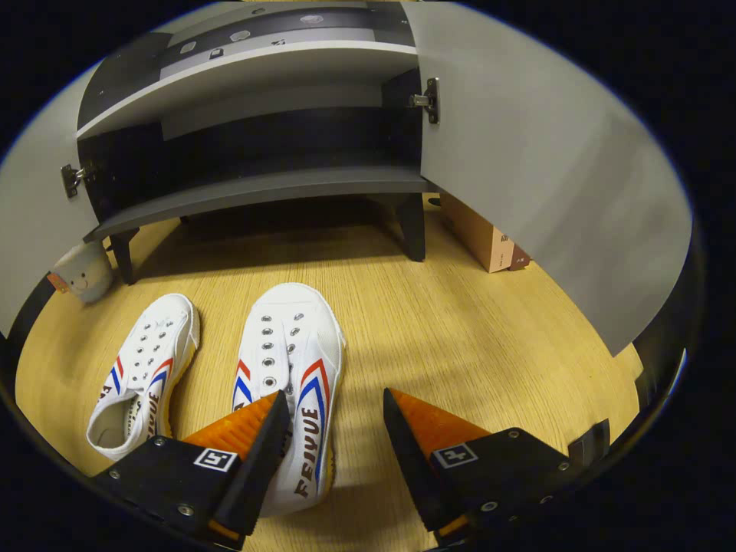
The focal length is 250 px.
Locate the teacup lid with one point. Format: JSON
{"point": null}
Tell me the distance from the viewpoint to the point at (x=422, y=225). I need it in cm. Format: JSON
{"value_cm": 32.9}
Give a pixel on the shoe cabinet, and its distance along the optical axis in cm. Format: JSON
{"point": [268, 192], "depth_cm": 23.6}
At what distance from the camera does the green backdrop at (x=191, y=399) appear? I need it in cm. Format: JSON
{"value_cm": null}
